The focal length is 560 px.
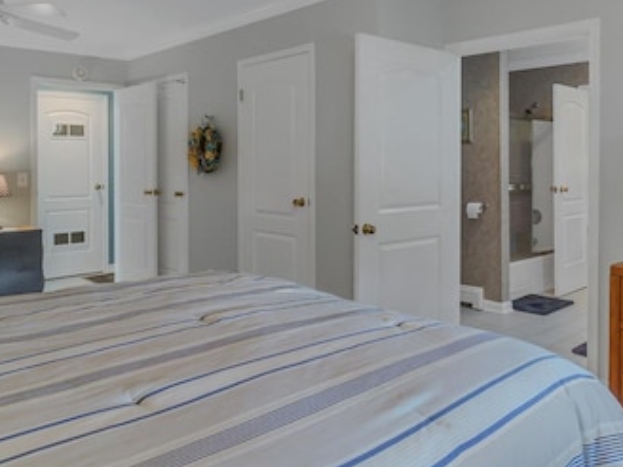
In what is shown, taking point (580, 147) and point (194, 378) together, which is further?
point (580, 147)

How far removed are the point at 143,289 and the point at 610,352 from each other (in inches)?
82.9

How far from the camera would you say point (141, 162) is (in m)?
5.16

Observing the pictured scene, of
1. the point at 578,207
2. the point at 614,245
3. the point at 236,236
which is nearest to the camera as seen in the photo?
the point at 614,245

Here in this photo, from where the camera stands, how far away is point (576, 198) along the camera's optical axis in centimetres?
502

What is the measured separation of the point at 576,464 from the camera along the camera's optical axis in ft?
4.15

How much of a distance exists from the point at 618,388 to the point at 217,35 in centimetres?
358

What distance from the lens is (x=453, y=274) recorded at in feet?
12.0

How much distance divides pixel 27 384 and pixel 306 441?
24.1 inches

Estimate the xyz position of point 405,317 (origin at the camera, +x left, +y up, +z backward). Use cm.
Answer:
(-29, -25, -176)

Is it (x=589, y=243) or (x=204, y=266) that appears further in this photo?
(x=204, y=266)

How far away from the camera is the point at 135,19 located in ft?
14.0

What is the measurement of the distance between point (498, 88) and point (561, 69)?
1003 millimetres

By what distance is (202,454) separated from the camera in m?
0.94

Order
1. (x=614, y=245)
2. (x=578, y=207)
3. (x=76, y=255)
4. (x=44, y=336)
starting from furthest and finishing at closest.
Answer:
(x=76, y=255) → (x=578, y=207) → (x=614, y=245) → (x=44, y=336)

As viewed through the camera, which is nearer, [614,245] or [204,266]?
[614,245]

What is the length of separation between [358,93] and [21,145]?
11.4ft

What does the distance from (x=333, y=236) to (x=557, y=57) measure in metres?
2.88

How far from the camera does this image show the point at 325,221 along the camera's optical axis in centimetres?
356

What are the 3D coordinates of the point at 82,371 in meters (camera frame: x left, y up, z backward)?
(0.50, -0.29, -1.29)

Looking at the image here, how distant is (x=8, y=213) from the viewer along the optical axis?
16.6 feet

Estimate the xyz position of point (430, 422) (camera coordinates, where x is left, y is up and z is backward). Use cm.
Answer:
(-22, -34, -108)

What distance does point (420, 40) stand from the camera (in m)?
3.51
